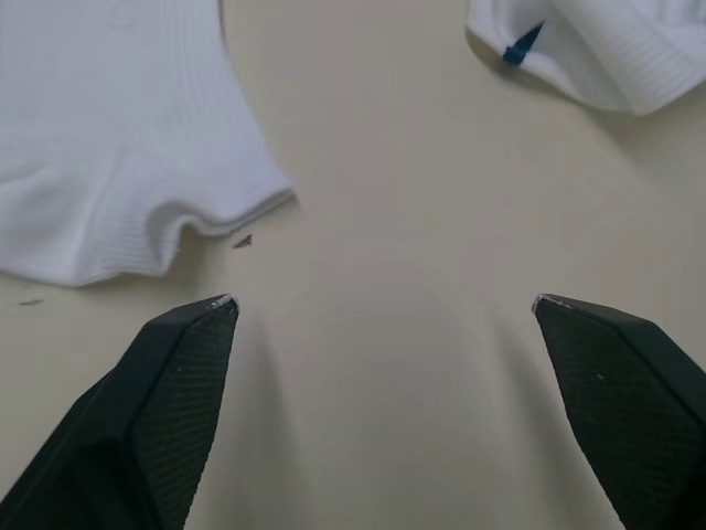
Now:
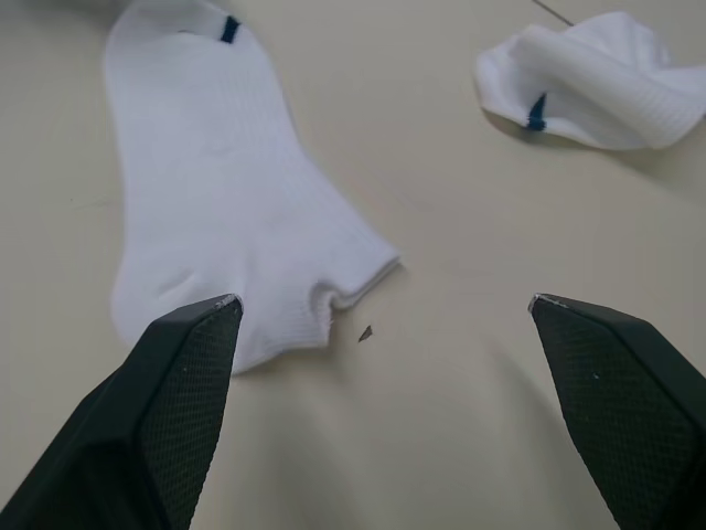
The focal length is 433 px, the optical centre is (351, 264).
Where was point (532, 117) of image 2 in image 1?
[514, 48]
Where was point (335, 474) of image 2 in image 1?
hidden
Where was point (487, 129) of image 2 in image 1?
[461, 51]
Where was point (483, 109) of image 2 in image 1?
[466, 27]
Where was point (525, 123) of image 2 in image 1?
[502, 52]
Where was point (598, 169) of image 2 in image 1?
[567, 123]
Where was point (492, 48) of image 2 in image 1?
out of view
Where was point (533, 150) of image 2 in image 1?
[504, 86]
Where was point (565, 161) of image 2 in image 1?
[534, 107]
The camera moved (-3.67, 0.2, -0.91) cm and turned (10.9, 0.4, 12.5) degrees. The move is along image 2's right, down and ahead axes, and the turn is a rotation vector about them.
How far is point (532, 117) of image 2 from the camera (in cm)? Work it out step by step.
In image 1: (514, 48)
Lens distortion: small
Corrected for the turn = (514, 48) rotated by (-10.9, -0.4, -12.5) degrees = (460, 116)
Parallax in x = 460 - 532 = -72 px
Pixels from centre = 460 - 351 = 109 px
Depth = (focal length * move right - pixels from centre * move ahead) / parallax = (433 * (-3.67) - 109 * (-0.91)) / (-72) = (-1589.11 - (-99.19)) / (-72) = -1489.92 / (-72) = 20.7 cm
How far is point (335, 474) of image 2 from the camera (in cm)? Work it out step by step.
In image 1: hidden, so can't triangulate
Depth: about 11.9 cm
